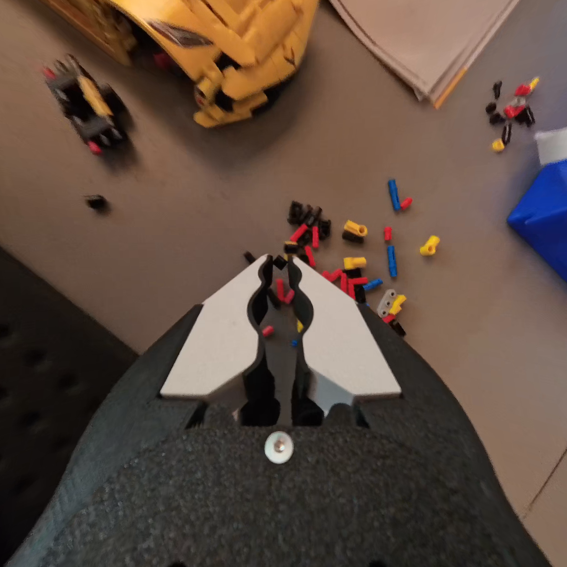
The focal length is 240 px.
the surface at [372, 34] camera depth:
19.0 centimeters.
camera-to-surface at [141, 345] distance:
15.8 centimeters.
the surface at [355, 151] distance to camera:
18.7 centimeters.
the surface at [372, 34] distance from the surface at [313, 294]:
22.9 centimeters.
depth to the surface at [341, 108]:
18.6 centimeters.
